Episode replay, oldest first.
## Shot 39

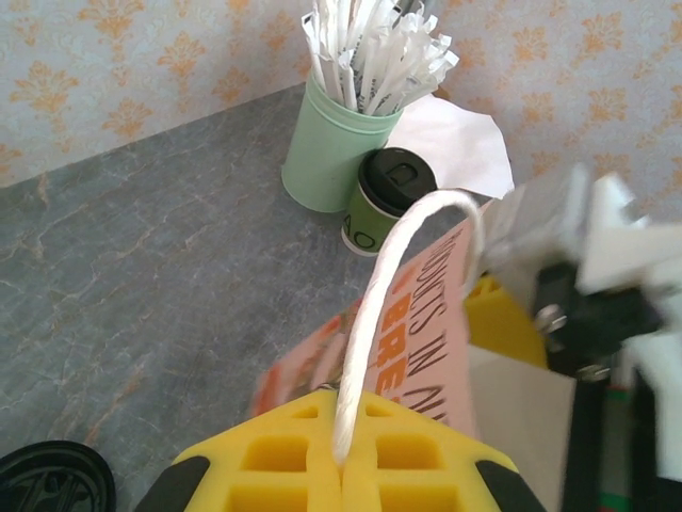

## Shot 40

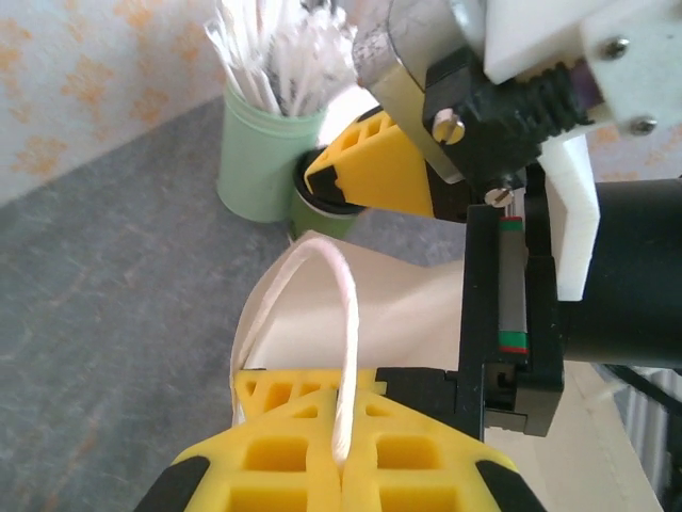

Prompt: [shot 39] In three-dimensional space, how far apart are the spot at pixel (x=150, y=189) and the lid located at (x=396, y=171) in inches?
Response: 11.0 inches

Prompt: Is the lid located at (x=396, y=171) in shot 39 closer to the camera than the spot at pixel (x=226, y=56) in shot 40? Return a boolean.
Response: false

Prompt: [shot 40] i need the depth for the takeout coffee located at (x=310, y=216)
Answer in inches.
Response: 17.3 inches

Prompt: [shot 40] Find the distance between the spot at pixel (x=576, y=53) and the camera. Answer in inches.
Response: 2.7 inches

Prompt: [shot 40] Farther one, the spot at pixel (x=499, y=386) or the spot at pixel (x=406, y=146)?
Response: the spot at pixel (x=406, y=146)

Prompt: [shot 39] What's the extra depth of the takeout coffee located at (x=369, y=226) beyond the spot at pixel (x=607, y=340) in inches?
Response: 14.2 inches

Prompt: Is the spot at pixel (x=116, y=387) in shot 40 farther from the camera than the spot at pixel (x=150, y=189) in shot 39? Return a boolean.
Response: false

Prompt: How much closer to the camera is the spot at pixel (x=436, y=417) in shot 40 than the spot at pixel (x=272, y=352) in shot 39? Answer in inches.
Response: 13.0 inches

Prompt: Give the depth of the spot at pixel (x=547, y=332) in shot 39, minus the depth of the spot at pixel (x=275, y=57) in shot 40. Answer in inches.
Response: -10.5 inches

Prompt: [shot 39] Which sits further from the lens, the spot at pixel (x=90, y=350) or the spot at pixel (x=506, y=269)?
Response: the spot at pixel (x=90, y=350)

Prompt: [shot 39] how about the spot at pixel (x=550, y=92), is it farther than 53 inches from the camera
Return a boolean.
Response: false

